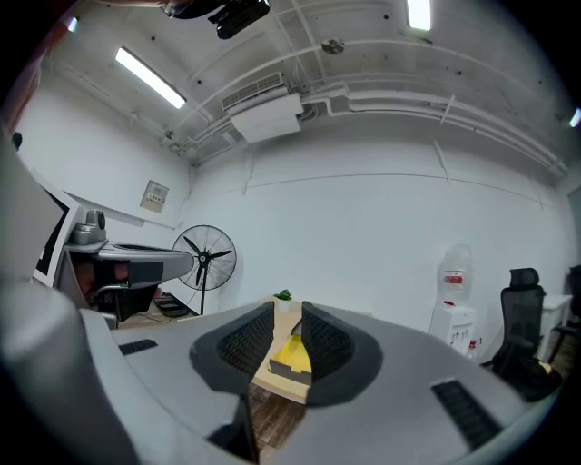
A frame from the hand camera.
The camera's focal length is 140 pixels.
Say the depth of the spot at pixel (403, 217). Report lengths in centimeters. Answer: Estimated at 107.0cm.
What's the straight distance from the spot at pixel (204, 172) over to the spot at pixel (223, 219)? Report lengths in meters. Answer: The distance is about 1.471m.
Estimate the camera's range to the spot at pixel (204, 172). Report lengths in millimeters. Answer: Somewhere near 2435mm.
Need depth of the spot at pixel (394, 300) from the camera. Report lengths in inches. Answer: Maybe 37.4in.
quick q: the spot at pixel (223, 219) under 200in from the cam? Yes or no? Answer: Yes
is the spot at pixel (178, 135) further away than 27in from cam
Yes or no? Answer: Yes
